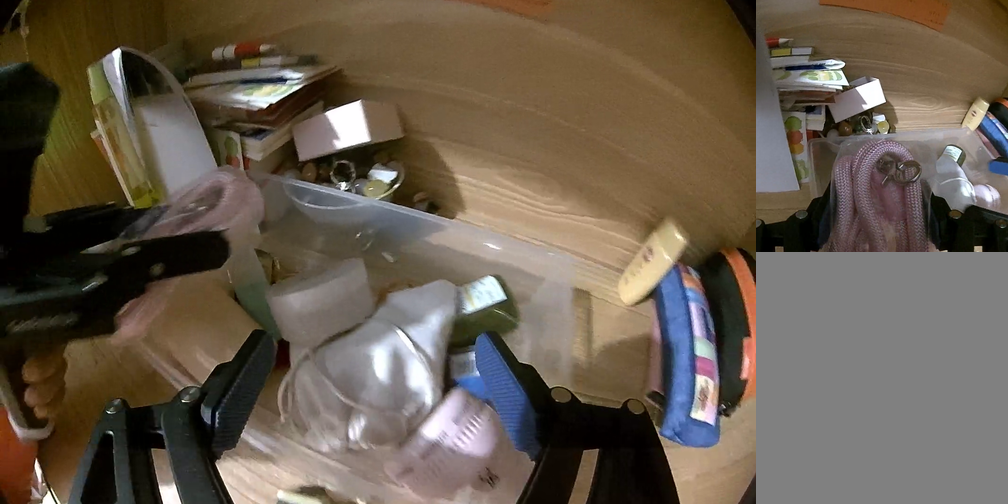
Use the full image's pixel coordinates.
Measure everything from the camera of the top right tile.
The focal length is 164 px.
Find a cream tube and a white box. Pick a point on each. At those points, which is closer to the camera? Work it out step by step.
Cream tube: at (976, 114), depth ≈ 35.3 cm
White box: at (860, 96), depth ≈ 19.8 cm
Compare the depths: 19.8 < 35.3
Answer: white box
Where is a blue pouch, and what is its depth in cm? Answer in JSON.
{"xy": [1002, 136], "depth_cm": 31.6}
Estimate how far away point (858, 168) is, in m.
0.107
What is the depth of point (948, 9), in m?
0.196
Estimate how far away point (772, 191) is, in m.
0.180
